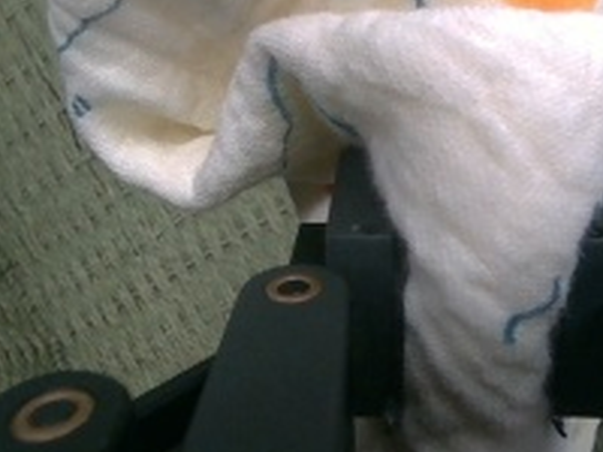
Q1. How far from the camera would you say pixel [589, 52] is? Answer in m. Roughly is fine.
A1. 0.07 metres

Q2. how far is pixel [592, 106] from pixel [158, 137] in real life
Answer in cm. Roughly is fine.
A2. 8 centimetres

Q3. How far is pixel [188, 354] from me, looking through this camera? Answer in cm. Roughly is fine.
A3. 32 centimetres

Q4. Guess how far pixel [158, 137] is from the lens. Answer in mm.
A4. 126 millimetres

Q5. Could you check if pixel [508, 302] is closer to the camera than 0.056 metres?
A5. nope

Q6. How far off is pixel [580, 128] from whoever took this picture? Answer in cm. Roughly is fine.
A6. 7 centimetres

